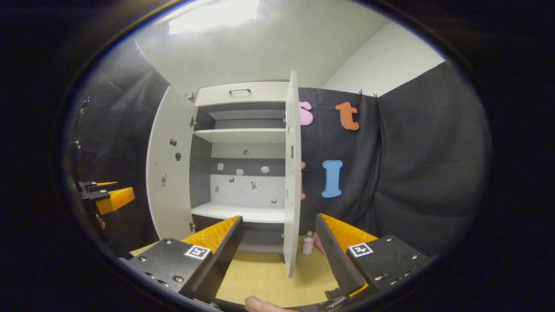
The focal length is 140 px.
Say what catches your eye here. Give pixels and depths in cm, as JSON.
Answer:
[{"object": "small pale can", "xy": [308, 245], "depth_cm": 62.4}]

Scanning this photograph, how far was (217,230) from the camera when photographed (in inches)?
4.20

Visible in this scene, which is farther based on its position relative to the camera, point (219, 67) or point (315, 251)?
point (219, 67)

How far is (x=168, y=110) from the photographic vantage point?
370 millimetres

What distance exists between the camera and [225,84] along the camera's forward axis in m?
0.606

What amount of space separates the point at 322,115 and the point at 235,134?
66.6cm

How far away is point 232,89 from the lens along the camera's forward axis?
603 mm

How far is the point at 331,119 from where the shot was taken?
0.947m

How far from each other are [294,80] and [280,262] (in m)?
0.891

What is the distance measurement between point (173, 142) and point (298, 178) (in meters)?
0.493

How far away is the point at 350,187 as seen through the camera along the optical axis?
88.9 centimetres

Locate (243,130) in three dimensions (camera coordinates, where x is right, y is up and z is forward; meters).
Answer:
(-0.159, 0.148, 0.604)

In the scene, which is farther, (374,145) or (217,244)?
(374,145)

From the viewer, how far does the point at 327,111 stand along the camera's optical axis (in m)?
0.959

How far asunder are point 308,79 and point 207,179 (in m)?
2.464

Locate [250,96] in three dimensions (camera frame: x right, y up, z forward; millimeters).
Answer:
(-133, 342, 599)

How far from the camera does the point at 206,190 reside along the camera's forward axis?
0.761 m

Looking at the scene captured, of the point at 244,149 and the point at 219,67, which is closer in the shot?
the point at 244,149
